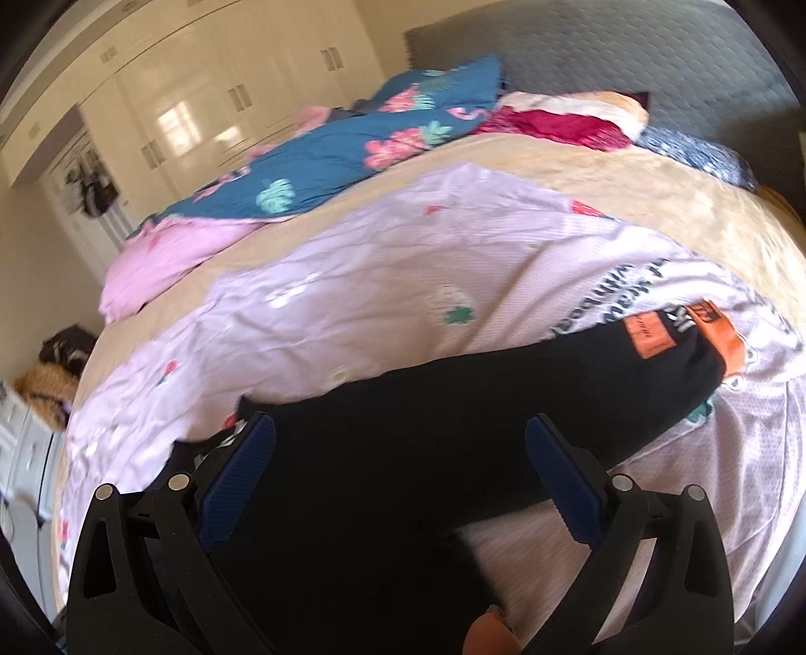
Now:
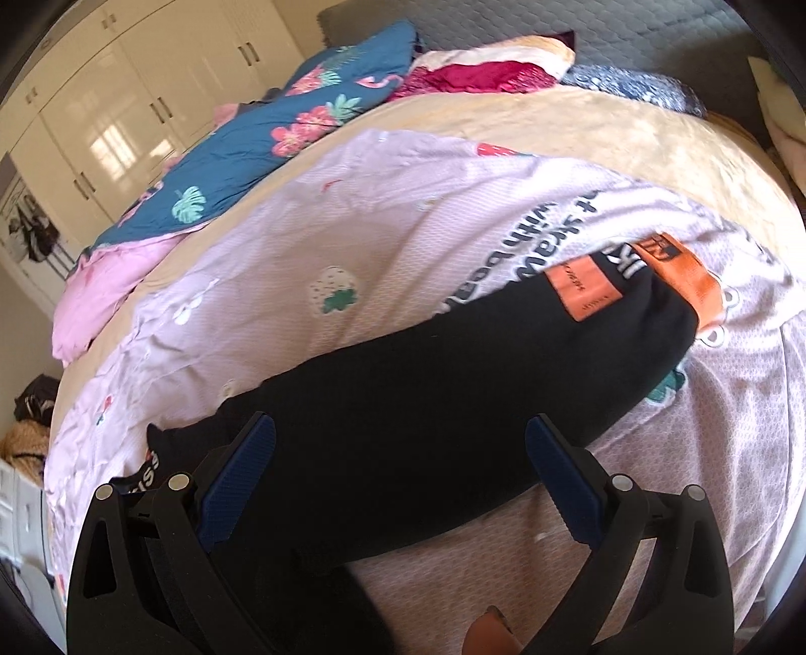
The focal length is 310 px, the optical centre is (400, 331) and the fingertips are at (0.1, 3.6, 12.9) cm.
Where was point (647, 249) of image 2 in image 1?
[696, 312]
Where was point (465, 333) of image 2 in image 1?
[566, 356]
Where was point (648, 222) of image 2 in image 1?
[698, 291]
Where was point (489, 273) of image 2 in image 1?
[583, 314]
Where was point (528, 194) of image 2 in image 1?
[612, 254]
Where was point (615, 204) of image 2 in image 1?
[676, 273]
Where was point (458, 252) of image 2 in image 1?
[559, 293]
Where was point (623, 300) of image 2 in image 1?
[676, 348]
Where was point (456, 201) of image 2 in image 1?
[557, 250]
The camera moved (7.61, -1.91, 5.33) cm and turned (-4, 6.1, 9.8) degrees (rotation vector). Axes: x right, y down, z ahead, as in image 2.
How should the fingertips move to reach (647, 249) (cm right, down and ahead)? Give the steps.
Match in image 1: (696, 312)
Lens distortion: too large to triangulate
Depth ≈ 17.8 cm
Right of the camera ≈ 19.3 cm
Down from the camera ≈ -6.4 cm
Offset = (right, down, depth) - fingertips = (19.3, -6.4, 17.8) - (0.1, 3.6, 12.9) = (19.2, -10.0, 4.9) cm
Would closing now pinch that exact spot? no
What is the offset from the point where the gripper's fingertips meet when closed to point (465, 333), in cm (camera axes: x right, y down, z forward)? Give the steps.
Match in image 1: (566, 356)
Lens distortion: too large to triangulate
Depth ≈ 20.5 cm
Right of the camera = (x - centre x) × depth / focal length = (465 - 400) × 20.5 / 310 = 4.3 cm
Down from the camera = (y - centre y) × depth / focal length = (333 - 331) × 20.5 / 310 = 0.1 cm
Offset = (right, down, depth) - fingertips = (4.3, 0.1, 20.5) - (0.1, 3.6, 12.9) = (4.2, -3.5, 7.6) cm
Would closing now pinch that exact spot? no
